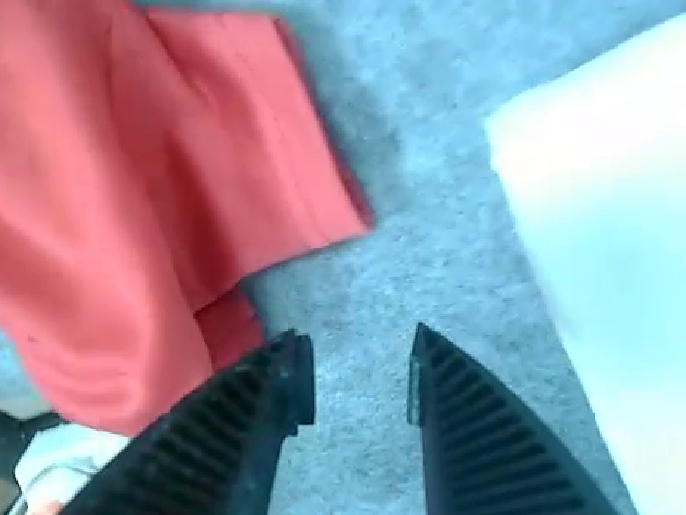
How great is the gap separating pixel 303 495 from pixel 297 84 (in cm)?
16.1

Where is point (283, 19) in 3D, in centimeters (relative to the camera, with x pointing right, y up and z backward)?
(-1.4, 5.5, -15.6)

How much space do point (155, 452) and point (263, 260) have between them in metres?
0.096

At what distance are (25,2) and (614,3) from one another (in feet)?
0.411

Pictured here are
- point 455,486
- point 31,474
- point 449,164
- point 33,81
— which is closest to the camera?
point 455,486

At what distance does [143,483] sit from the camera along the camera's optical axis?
9.2cm

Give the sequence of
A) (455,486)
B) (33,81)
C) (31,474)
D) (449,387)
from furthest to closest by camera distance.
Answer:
(31,474) → (33,81) → (449,387) → (455,486)

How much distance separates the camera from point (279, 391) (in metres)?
0.118

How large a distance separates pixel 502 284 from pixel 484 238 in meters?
0.017

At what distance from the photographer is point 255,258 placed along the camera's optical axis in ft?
0.621

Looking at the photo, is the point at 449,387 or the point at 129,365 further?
the point at 129,365

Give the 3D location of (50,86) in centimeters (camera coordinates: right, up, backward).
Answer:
(-6.5, 3.8, -15.0)

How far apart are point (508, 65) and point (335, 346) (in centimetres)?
10.0

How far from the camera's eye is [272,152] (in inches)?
6.74

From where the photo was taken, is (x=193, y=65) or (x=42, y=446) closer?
(x=193, y=65)

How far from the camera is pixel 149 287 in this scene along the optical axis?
0.545 feet

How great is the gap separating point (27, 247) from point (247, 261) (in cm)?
5.6

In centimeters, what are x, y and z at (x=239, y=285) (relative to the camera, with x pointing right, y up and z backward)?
(-3.1, -0.8, -20.2)

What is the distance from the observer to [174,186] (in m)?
0.174

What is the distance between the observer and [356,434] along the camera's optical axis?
0.764 ft

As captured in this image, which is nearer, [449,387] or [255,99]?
[449,387]

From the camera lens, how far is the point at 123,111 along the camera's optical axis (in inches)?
6.34

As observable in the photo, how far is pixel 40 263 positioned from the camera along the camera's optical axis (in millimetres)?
172
